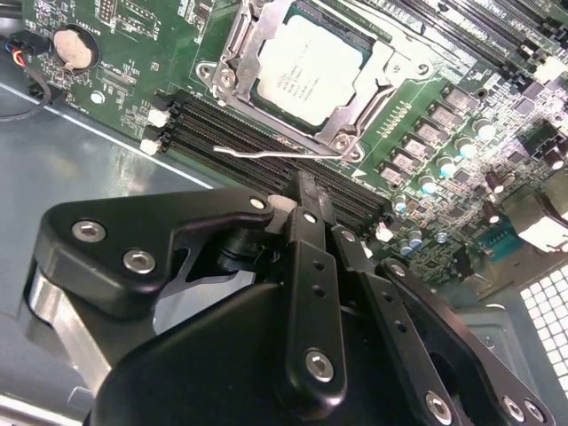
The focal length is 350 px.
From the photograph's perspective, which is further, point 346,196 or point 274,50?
point 346,196

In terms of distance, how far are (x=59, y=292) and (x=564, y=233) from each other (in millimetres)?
224

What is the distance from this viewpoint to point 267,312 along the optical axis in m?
0.08

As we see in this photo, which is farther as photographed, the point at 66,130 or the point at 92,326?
the point at 66,130

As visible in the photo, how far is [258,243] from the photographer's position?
111mm

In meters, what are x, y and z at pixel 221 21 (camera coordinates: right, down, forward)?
(-0.030, -0.093, 0.170)

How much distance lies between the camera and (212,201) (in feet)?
0.33

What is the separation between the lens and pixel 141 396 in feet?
0.17

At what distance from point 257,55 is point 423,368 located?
6.00 inches

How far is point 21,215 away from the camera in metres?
0.26

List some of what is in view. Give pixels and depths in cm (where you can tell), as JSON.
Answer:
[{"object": "cpu", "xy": [301, 74], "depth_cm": 17.3}, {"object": "thin wire lever", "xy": [266, 153]}]

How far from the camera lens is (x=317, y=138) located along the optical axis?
7.62 inches

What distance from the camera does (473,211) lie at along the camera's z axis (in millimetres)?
218

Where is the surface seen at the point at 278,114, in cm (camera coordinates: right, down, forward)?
(-0.2, -5.3, 19.2)

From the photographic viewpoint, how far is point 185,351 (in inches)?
2.45

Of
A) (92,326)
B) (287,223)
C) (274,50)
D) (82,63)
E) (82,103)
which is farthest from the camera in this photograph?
(82,103)

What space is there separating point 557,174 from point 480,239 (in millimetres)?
59

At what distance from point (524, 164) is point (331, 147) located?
108mm
